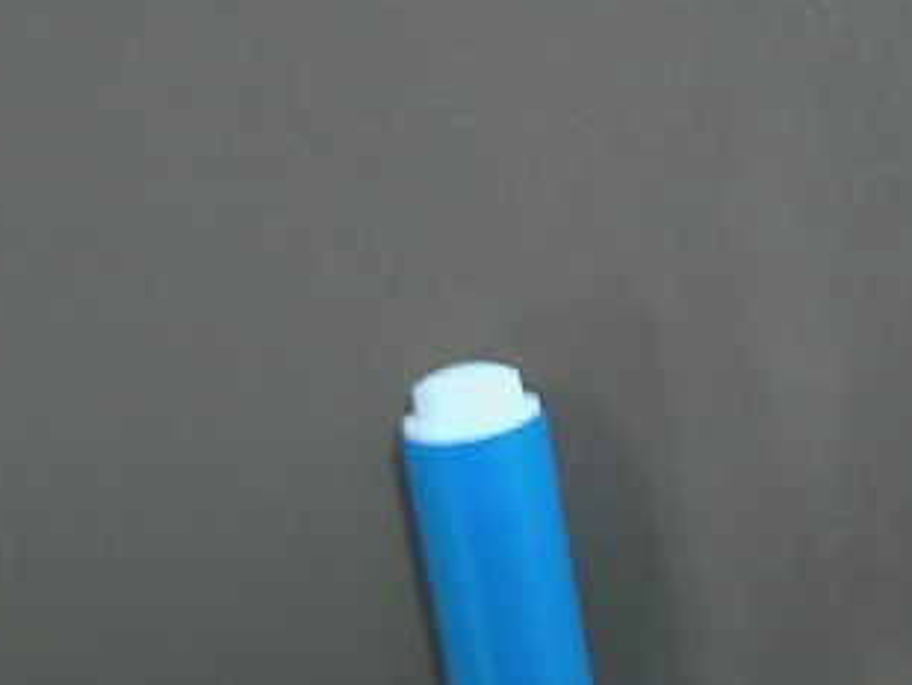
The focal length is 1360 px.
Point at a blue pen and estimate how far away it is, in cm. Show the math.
Pixel: (479, 462)
Edges: (447, 668), (583, 642)
Apparent size = sqrt((583 - 447)^2 + (668 - 642)^2) = 138 px
Physical size ≈ 1.5 cm
Depth = focal length * physical size / apparent size = 1360 * 1.5 / 138 = 14.8 cm
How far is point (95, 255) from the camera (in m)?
0.159
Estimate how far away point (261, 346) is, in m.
0.159
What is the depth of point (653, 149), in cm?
15.5
